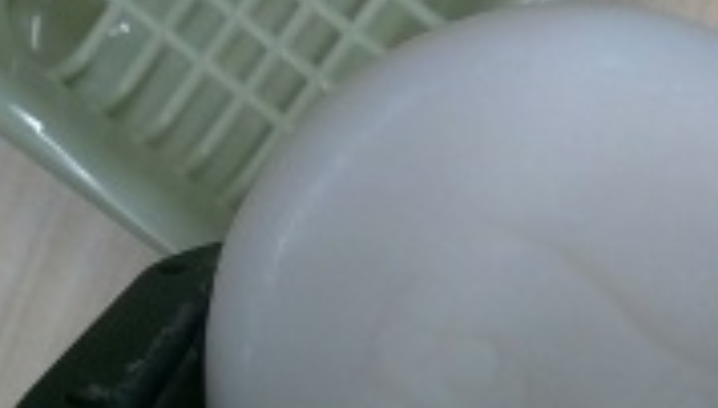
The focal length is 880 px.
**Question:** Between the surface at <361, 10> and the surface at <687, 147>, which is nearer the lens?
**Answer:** The surface at <687, 147> is nearer.

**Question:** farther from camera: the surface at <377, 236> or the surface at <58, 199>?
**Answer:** The surface at <58, 199>, I'd say.

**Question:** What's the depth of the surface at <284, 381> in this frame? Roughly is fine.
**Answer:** It's roughly 73 millimeters from the lens.

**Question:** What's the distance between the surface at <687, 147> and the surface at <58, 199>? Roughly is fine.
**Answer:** ~138 millimeters

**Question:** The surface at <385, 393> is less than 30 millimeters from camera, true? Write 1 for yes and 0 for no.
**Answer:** 0

